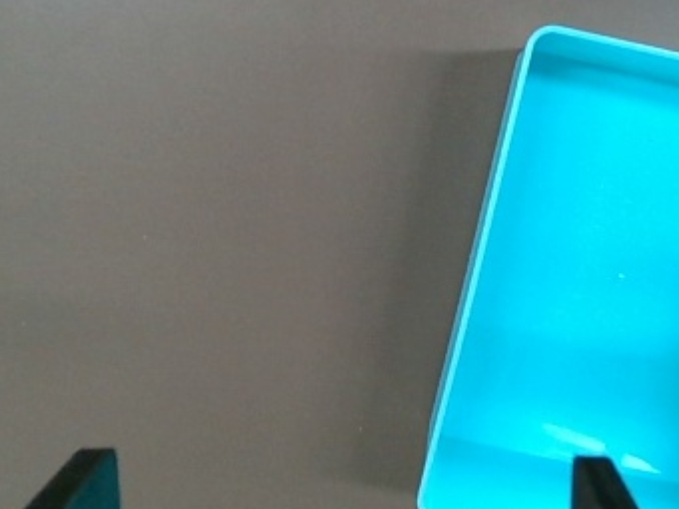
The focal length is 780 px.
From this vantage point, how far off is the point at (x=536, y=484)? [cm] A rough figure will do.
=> ~57 cm
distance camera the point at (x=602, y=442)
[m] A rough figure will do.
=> ~0.59 m
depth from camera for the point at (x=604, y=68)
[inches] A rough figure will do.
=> ~21 in
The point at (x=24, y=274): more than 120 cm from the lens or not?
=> no
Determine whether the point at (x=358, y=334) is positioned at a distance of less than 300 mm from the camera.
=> no
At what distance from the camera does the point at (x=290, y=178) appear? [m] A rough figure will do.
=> ~0.56 m
